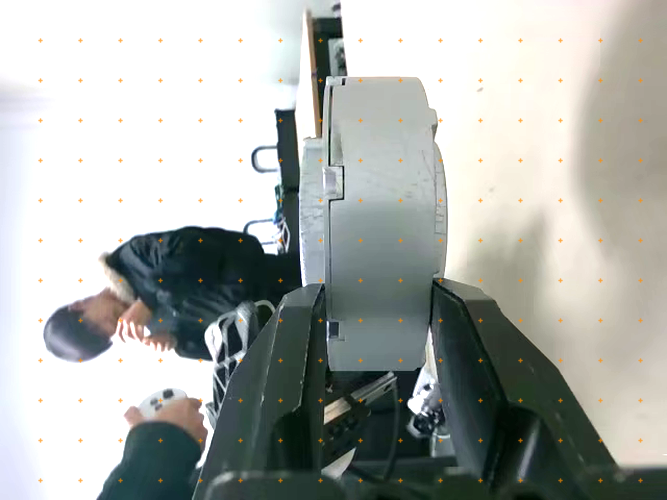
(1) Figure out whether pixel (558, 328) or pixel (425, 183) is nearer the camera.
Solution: pixel (425, 183)
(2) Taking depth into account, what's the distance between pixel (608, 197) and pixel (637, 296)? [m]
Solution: 0.04 m
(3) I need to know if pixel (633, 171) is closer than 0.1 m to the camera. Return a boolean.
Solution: false
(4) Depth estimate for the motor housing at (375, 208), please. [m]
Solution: 0.09 m
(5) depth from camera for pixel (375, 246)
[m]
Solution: 0.09 m
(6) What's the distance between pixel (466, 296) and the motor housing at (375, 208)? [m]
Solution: 0.03 m
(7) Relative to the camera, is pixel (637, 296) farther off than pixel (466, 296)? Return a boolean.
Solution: true
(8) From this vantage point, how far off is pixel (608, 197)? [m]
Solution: 0.14 m
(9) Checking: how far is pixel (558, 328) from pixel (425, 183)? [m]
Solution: 0.13 m
